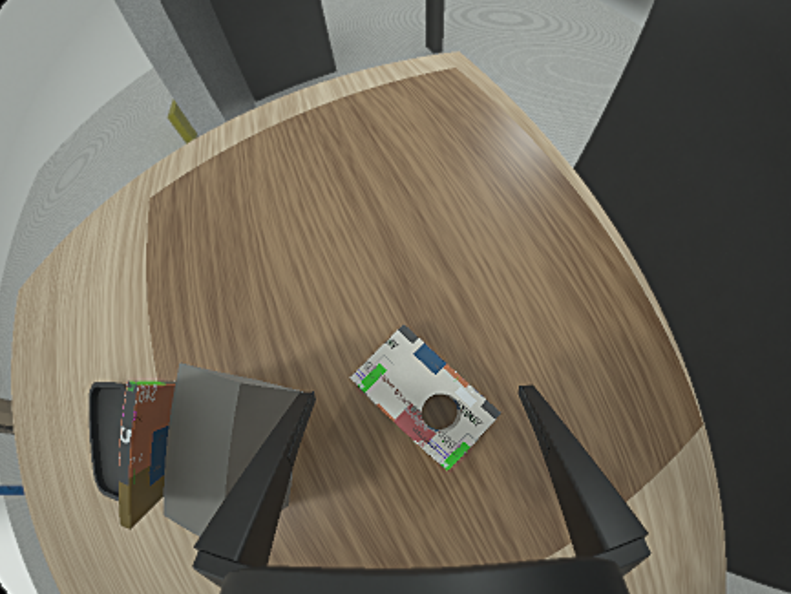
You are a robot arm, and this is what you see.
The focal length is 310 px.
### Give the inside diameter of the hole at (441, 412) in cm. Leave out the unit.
1.9

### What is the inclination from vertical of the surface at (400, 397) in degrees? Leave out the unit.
90

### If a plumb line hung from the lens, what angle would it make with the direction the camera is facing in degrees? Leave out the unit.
20

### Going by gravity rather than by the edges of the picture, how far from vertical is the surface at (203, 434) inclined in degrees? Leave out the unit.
90

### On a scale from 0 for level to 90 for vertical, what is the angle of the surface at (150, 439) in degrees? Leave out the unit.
66

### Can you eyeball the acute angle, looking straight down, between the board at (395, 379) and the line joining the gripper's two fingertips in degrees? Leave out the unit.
45

